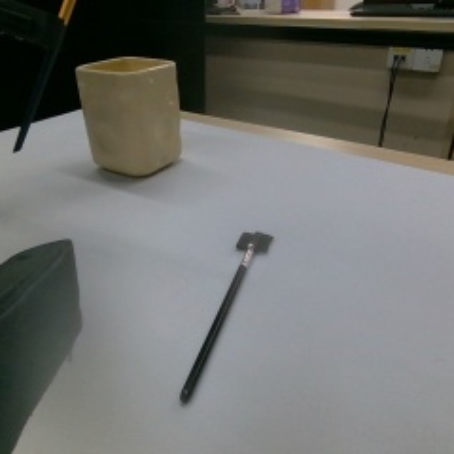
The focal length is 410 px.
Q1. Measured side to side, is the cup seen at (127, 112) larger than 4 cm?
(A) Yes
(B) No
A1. A

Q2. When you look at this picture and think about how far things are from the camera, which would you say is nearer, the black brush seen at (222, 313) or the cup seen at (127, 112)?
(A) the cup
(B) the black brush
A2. B

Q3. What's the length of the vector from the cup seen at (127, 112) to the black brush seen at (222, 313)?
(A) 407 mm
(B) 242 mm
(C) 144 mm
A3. B

